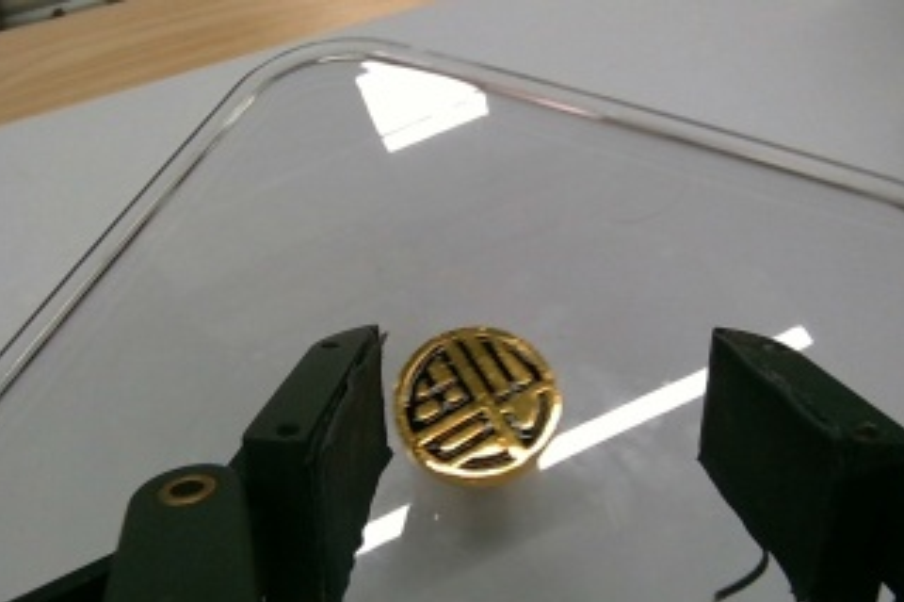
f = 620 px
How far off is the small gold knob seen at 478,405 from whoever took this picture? 12.4 centimetres
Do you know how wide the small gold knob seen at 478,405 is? 3.3 centimetres
